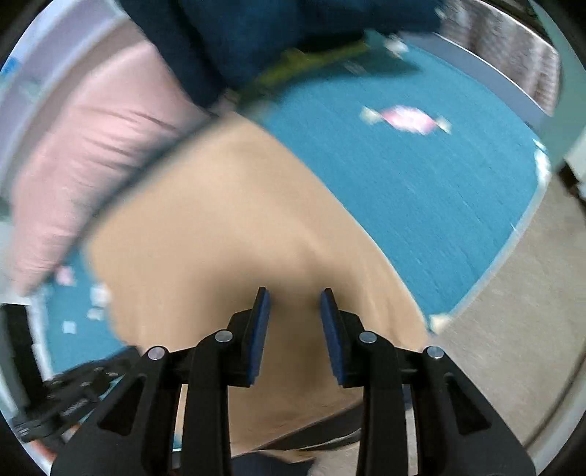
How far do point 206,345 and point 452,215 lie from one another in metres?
0.338

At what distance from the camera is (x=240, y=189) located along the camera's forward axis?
14.1 cm

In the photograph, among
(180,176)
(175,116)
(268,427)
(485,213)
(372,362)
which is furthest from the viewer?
(175,116)

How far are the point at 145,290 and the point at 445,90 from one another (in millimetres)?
663

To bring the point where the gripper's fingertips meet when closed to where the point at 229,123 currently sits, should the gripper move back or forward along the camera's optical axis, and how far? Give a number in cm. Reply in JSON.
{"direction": "forward", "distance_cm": 2.9}

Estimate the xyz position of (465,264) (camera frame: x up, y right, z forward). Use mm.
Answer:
(-32, 236, 244)

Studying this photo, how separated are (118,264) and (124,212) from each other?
1.95 inches

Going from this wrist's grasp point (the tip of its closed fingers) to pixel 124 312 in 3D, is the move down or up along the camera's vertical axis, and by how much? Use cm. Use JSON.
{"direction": "down", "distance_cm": 2.5}

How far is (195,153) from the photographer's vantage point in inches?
6.13

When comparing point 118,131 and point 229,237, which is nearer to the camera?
point 229,237

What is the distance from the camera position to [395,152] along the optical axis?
1.065ft

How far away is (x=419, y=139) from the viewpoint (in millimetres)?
325

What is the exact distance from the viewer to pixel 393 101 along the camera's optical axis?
37.1cm

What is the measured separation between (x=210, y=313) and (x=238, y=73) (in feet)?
1.086

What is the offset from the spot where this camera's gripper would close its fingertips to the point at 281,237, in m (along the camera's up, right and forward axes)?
(0.039, -0.008, 0.001)

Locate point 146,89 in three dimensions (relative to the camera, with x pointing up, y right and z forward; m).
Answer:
(0.297, -0.287, 0.297)

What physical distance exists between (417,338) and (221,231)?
0.145m

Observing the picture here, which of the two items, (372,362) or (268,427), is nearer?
(372,362)

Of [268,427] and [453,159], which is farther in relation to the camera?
[453,159]

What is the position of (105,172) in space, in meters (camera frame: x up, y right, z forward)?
(0.152, -0.415, 0.353)

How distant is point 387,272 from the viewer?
12.8 centimetres

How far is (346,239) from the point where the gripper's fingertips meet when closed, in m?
0.048

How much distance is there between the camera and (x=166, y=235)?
0.148 meters

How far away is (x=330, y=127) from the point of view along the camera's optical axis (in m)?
0.371

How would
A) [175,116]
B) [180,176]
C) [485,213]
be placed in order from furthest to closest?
1. [175,116]
2. [485,213]
3. [180,176]

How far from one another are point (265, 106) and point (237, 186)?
1.276 feet

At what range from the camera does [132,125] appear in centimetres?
31.8
